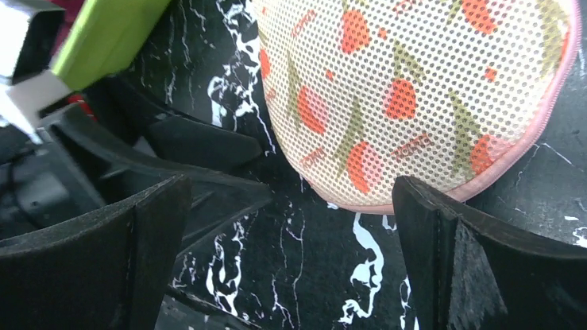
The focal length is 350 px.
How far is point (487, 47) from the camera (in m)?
0.15
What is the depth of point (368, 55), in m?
0.18
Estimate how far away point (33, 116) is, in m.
0.18
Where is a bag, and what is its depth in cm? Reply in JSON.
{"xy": [420, 39], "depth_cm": 16.5}
